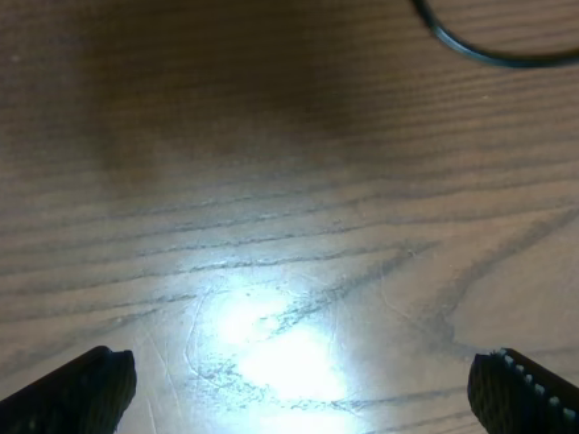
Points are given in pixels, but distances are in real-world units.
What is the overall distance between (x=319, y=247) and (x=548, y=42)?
127 mm

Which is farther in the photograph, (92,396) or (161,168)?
(161,168)

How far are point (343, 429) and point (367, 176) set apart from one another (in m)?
0.118

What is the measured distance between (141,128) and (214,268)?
59 millimetres

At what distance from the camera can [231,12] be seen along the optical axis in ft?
0.502

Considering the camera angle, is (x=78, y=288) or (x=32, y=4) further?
(x=78, y=288)

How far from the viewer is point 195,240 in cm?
16.8

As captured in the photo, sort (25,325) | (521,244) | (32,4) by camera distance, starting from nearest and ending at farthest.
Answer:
(32,4), (25,325), (521,244)

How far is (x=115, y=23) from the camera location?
148 millimetres

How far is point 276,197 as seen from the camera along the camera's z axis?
16.9cm

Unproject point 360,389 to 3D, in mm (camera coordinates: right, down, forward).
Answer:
(33, 79, 193)

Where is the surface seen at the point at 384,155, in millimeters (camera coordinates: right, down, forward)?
(38, -25, 172)

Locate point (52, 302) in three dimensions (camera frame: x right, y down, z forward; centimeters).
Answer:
(-9.0, 3.3, 16.4)

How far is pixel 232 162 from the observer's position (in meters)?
0.164

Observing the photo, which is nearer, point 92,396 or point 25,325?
point 92,396

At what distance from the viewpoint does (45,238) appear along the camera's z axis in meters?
0.159

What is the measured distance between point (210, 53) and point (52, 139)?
6.3 centimetres

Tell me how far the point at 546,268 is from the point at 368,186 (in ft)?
0.321

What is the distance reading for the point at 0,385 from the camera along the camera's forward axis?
168 mm

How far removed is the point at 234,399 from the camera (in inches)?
7.26

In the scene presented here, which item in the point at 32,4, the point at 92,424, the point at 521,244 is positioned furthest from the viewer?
the point at 521,244

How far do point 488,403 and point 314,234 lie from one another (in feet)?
0.310

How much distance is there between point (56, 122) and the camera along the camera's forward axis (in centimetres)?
15.2
